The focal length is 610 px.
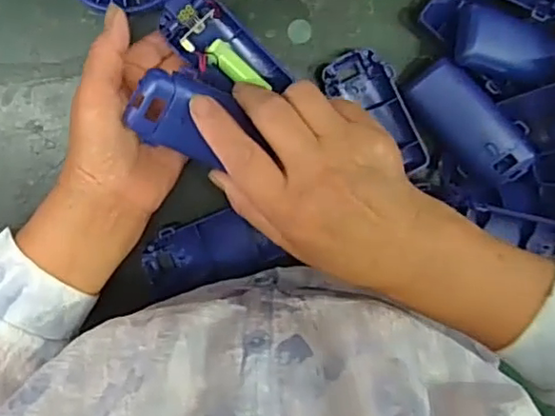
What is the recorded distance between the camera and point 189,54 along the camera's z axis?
0.381 m

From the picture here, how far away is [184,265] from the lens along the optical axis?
43.6 cm

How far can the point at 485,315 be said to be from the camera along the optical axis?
360mm

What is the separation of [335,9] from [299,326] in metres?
0.217

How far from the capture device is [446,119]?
0.444 metres

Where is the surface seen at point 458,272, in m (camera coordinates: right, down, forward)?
(0.096, 0.031, 0.359)

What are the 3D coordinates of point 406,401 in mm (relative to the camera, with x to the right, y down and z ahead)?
(52, 78, 285)

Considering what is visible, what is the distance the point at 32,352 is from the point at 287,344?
15.3cm

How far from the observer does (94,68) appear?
33.5 cm

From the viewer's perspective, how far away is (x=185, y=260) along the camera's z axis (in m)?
0.437

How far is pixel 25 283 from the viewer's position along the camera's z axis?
0.345 m

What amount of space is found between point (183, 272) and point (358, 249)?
0.488ft

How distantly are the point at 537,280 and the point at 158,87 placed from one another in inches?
8.96

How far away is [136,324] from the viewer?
0.333m

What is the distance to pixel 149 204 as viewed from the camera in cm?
36.9

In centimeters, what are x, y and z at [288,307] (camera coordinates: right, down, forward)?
(0.4, 5.2, 35.5)

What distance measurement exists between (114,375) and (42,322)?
7.5 centimetres
